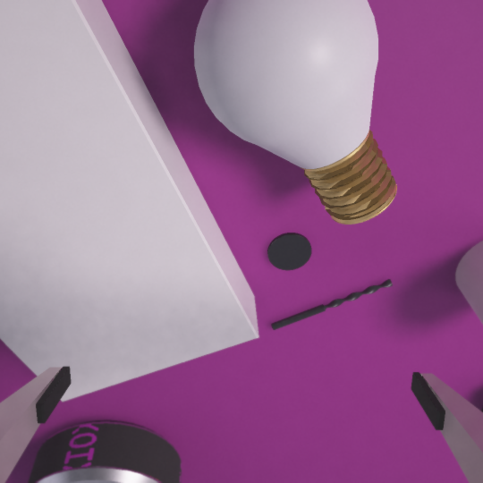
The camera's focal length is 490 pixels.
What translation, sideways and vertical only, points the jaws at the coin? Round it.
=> right by 2 cm and up by 2 cm
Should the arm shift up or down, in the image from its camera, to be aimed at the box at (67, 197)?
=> up
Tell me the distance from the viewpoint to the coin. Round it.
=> approx. 21 cm
